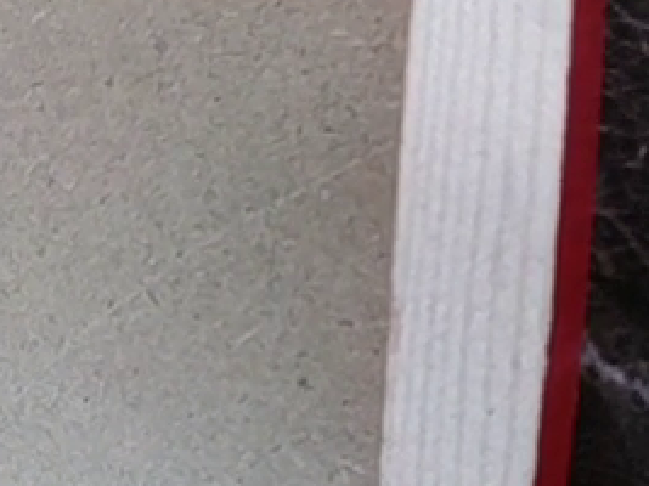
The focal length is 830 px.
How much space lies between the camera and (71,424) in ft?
0.377

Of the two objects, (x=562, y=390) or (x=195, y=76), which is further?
(x=195, y=76)

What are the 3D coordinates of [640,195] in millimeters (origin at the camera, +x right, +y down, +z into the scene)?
(35, -6, 87)

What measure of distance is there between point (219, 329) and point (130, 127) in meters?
0.030

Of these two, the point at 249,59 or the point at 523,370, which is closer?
the point at 523,370

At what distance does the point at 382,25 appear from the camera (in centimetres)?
9.7

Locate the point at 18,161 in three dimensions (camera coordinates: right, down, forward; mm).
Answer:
(-46, -13, 120)

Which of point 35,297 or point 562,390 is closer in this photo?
point 562,390

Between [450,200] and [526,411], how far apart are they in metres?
0.022

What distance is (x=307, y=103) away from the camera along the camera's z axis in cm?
10.1

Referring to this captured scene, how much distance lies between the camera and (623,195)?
0.088m

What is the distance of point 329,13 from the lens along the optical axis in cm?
10.0

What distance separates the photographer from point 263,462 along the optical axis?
0.103 m

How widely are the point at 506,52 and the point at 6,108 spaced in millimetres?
79

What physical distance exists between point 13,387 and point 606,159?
0.296 ft

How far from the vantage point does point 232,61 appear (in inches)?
4.15

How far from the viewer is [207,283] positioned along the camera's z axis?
0.348 ft

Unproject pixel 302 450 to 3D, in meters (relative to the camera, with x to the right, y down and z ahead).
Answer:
(-0.003, 0.025, 0.100)

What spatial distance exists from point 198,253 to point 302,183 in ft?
0.056

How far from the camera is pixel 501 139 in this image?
0.081 metres
